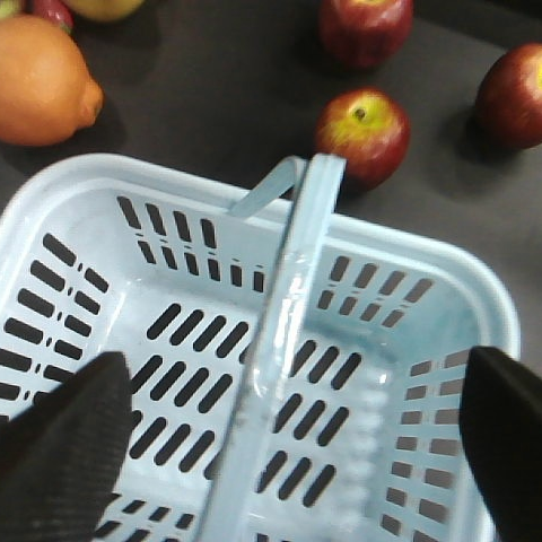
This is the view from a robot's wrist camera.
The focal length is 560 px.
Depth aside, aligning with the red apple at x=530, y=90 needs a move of 17.4 cm to the right and 2.6 cm up.
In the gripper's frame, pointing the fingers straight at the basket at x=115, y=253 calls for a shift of 12.2 cm to the left and 6.7 cm down.
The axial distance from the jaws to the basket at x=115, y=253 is 24.3 cm.
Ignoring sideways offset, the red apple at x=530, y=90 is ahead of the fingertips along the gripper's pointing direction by 33.6 cm.
